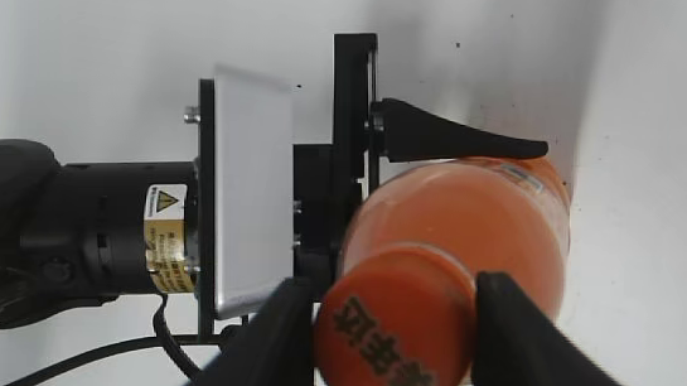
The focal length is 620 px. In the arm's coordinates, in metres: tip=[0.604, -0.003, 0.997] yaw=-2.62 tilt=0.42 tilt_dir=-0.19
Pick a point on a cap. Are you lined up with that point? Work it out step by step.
Cap: pixel (393, 348)
Spot straight below the gripper: (396, 324)
Error right in the picture ≈ 0.003 m
Error up in the picture ≈ 0.002 m
Picture right, in the arm's axes = (cos(yaw), sin(yaw)) = (cos(-2.62), sin(-2.62)) = (-0.867, -0.498)
Picture up, in the arm's axes = (-sin(yaw), cos(yaw)) = (0.498, -0.867)
Move = error right × picture right + error up × picture up = 0.003 × (-0.867, -0.498) + 0.002 × (0.498, -0.867) = (-0.002, -0.003) m
Goal = tip + move = (0.604, -0.003) + (-0.002, -0.003) = (0.602, -0.006) m
Length of the move = √((-0.002)² + (-0.003)²) = 0.004 m
Lined up (within 0.02 m)? 0.004 < 0.02, so yes
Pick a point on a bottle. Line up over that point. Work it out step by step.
Bottle: pixel (501, 210)
Spot straight below the gripper: (396, 324)
Error right in the picture ≈ 0.014 m
Error up in the picture ≈ 0.017 m
Picture right, in the arm's axes = (cos(yaw), sin(yaw)) = (cos(-2.62), sin(-2.62)) = (-0.867, -0.498)
Picture up, in the arm's axes = (-sin(yaw), cos(yaw)) = (0.498, -0.867)
Move = error right × picture right + error up × picture up = 0.014 × (-0.867, -0.498) + 0.017 × (0.498, -0.867) = (-0.004, -0.022) m
Goal = tip + move = (0.604, -0.003) + (-0.004, -0.022) = (0.600, -0.025) m
Length of the move = √((-0.004)² + (-0.022)²) = 0.022 m
Already lined up (within 0.02 m)? 0.022 ≥ 0.02, so no
